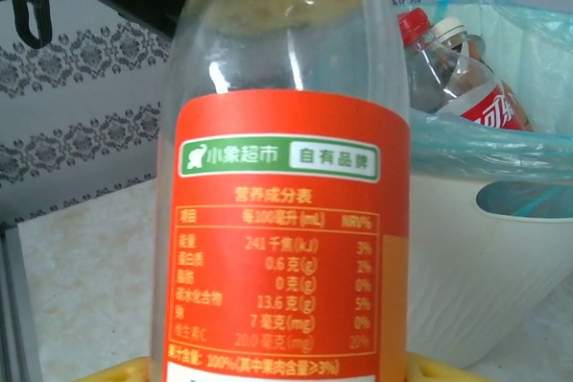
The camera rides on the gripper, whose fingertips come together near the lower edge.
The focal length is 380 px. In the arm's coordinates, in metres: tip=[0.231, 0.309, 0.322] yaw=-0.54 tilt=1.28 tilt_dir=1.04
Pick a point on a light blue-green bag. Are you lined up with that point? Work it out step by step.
Light blue-green bag: at (527, 37)
Going straight down, the gripper lands at: (268, 377)
Offset right in the image ≈ 0.253 m
Offset up in the image ≈ 0.348 m
Image right, in the arm's axes = (cos(yaw), sin(yaw)) = (cos(-0.54), sin(-0.54)) = (0.858, -0.514)
Image up, in the arm's axes = (-sin(yaw), cos(yaw)) = (0.514, 0.858)
Move = offset right * image right + offset up * image up = 0.253 * (0.858, -0.514) + 0.348 * (0.514, 0.858) = (0.396, 0.169) m
Goal = tip + move = (0.231, 0.309) + (0.396, 0.169) = (0.627, 0.478) m
Length of the move = sqrt(0.396^2 + 0.169^2) = 0.431 m
Lined up (within 0.02 m)? 0.431 >= 0.02, so no
